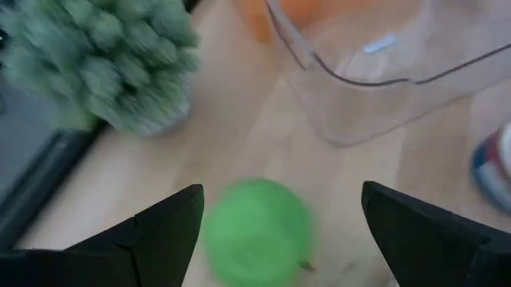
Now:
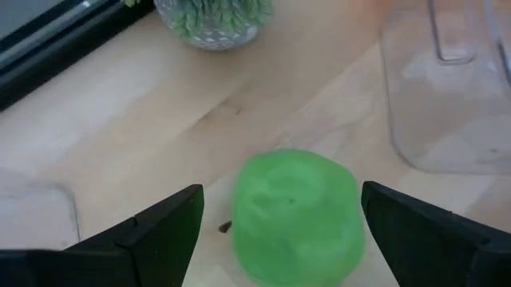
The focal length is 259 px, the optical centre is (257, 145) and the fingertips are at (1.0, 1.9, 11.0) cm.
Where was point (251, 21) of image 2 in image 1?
[181, 101]
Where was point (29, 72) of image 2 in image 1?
[39, 196]
